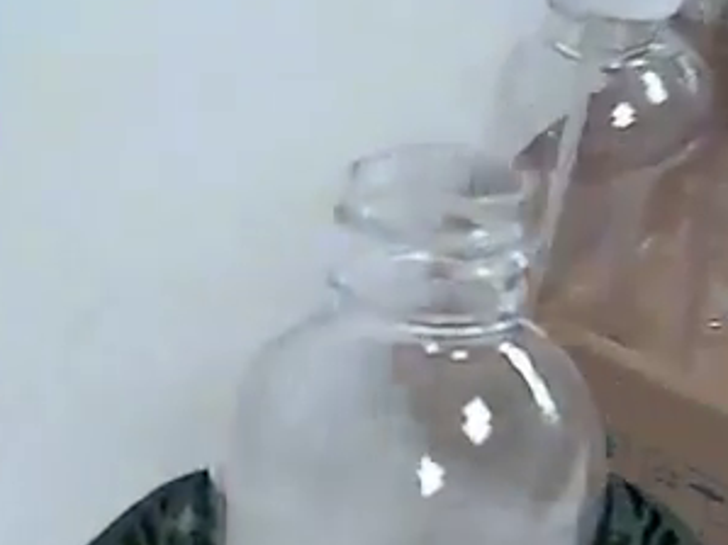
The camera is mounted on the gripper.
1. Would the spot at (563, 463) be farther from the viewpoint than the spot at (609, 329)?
No.
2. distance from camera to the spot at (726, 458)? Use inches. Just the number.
7.6
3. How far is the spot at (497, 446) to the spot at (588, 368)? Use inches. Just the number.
3.3
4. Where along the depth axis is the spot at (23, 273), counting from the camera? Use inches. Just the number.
12.6
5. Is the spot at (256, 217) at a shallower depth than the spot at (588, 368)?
No.
